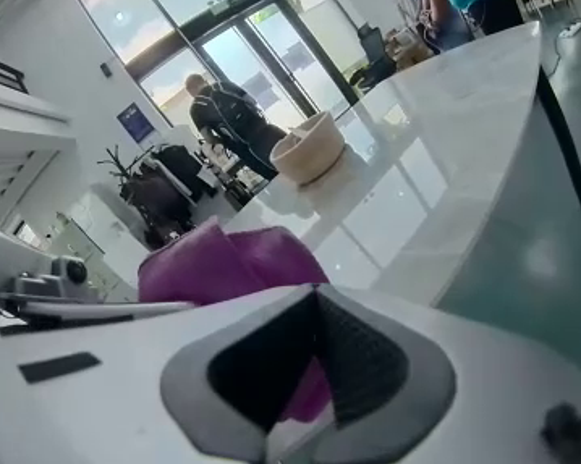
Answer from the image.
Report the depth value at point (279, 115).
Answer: From the look of it, point (279, 115) is 3.35 meters from the camera.
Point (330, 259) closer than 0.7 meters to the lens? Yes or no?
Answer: Yes
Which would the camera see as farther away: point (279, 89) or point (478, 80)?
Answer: Of point (279, 89) and point (478, 80), the camera is farther from point (279, 89).
